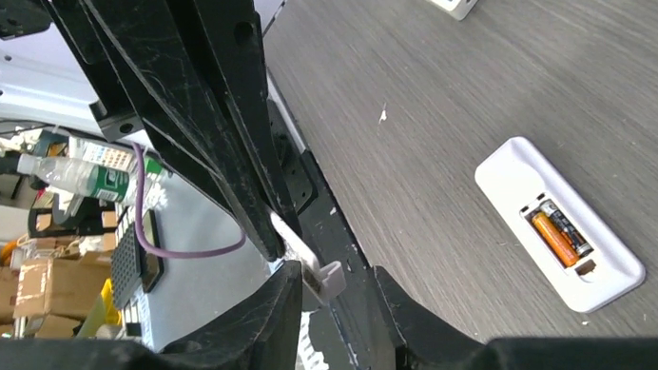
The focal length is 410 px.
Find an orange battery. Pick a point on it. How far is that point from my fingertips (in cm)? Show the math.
Where the fingertips would meet: at (333, 267), depth ≈ 14.9 cm
Orange battery: at (559, 244), depth ≈ 27.1 cm
Forward = object depth - fingertip depth = 27.1 - 14.9 = 12.2 cm
Right of the fingertips ≈ 14.8 cm
Down from the fingertips ≈ -0.1 cm
Total distance = √(forward² + right² + down²) = √(12.2² + 14.8² + (-0.1)²) = 19.2 cm
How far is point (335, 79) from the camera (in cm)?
50.4
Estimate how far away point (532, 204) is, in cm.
28.8
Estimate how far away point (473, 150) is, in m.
0.35
